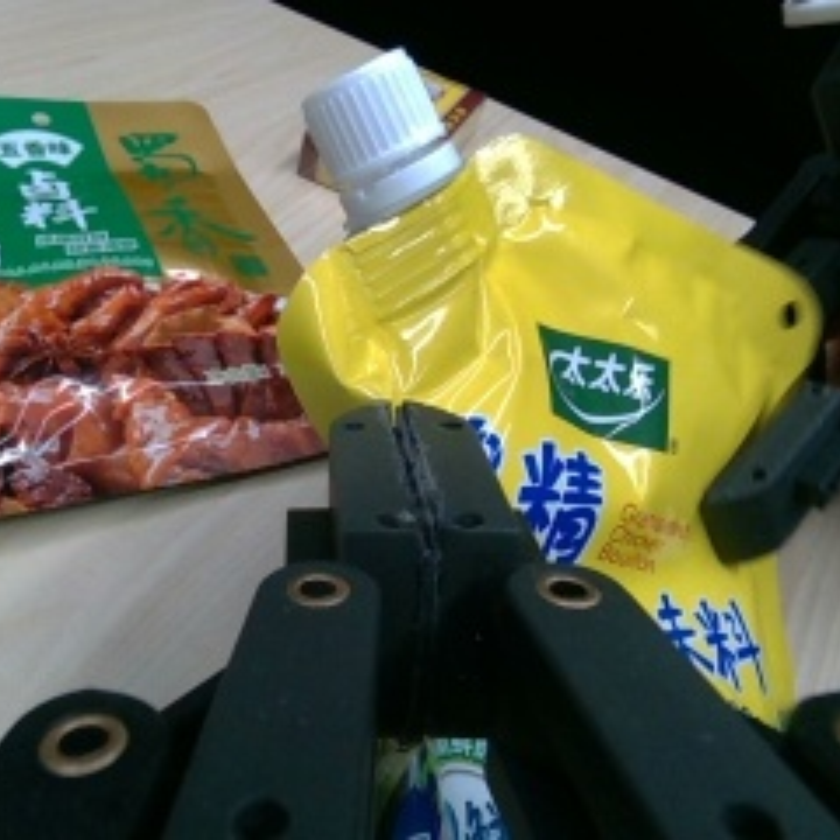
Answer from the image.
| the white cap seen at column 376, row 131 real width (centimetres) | 2.1 |
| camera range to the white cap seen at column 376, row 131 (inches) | 5.0 |
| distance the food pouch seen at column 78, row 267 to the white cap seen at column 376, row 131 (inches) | 7.2 |
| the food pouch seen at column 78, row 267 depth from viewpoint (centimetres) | 27.9 |
